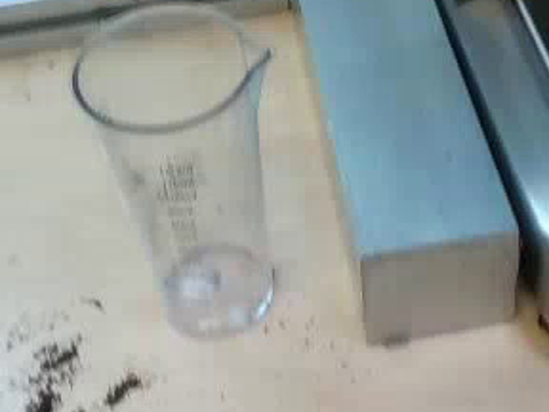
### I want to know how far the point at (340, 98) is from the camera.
Around 16.0in

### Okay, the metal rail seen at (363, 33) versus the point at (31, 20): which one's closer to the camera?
The metal rail seen at (363, 33)

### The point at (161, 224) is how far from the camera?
Around 14.3in

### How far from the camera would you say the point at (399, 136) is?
Around 15.4in

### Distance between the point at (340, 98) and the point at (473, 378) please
Around 4.2in

